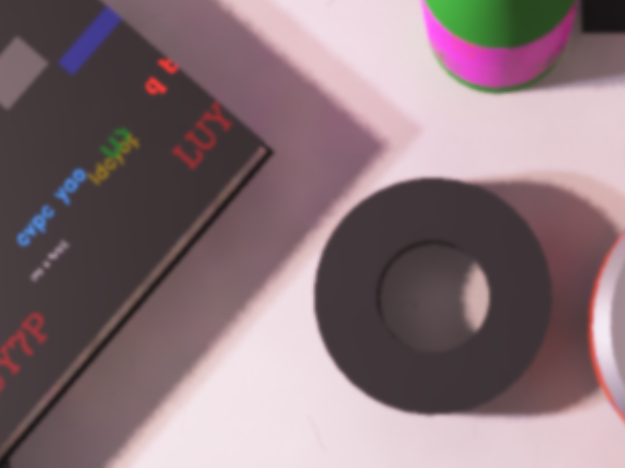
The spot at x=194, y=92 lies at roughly 542 mm from the camera.
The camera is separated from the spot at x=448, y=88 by 562 mm.
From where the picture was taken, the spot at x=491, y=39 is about 469 mm away.
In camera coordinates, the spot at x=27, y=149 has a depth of 545 mm.
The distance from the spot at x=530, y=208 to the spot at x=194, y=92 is 104 mm.
